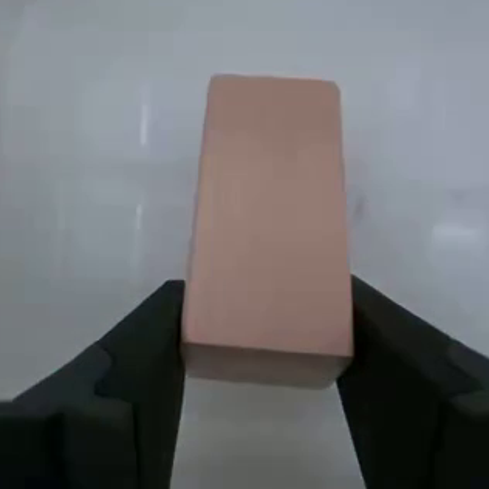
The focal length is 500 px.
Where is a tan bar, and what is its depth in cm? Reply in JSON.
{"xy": [268, 308], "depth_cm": 7.9}
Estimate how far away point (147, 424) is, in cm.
6.8
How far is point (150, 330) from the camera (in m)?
0.078
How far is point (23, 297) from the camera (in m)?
0.143
